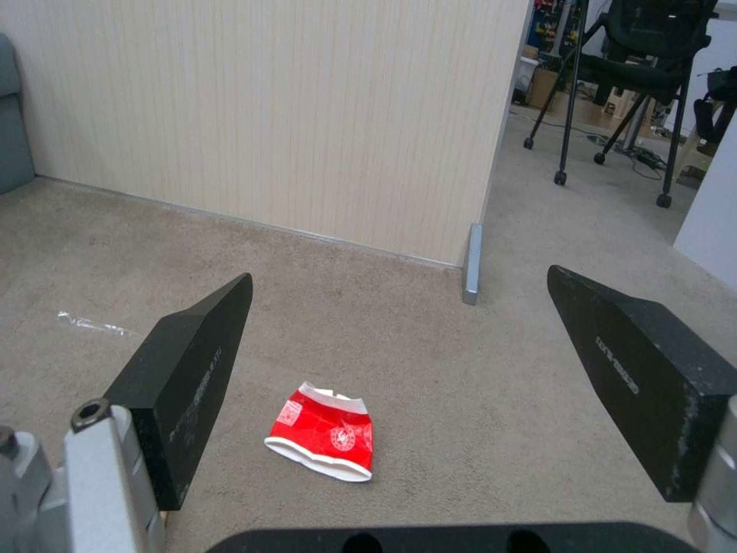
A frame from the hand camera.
Estimate the true distance between the carton at 324,432 and point 278,346. (Unit: m) Answer in a sentence. Between the carton at 324,432 and point 278,346, the distance is 0.198 m.
Looking at this photo, what's the depth of point 600,168? (Unit: m) Answer in a sentence. From where the picture was taken, point 600,168 is about 2.148 m away.
Find the distance between point 68,220 and point 600,168. (Unit: m) Answer in a sentence. Point 68,220 and point 600,168 are 2.441 m apart.
What is the depth value of the carton at 324,432? (Unit: m) Answer in a sentence. The distance between the camera and the carton at 324,432 comes out to 0.585 m.
camera to point 278,346 distance pls
(Unit: m) Answer in a sentence. The distance between the lens and point 278,346 is 0.730 m.
Less than 0.61 m from the camera: is that where point 68,220 is? no
